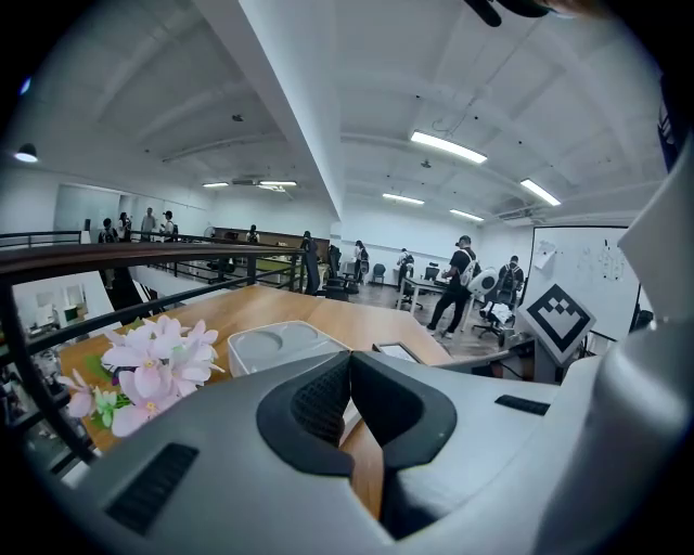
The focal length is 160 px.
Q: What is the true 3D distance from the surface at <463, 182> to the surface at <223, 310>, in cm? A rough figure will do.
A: 540
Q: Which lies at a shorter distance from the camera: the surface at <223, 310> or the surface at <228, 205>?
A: surface at <223, 310>
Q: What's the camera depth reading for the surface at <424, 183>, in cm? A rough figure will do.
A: 418
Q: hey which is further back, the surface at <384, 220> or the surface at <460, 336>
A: surface at <384, 220>
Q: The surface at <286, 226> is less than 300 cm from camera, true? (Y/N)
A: N
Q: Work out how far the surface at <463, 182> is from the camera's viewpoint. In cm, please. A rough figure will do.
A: 354
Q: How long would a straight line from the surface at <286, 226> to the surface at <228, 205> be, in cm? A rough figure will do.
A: 238
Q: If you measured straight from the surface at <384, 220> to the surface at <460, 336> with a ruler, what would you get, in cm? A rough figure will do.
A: 429
